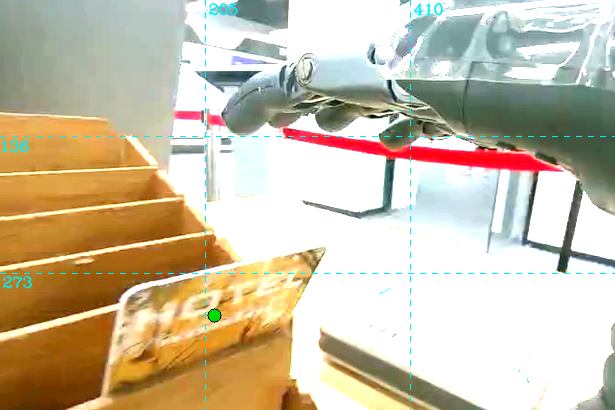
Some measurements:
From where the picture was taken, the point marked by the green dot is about 102 mm away.
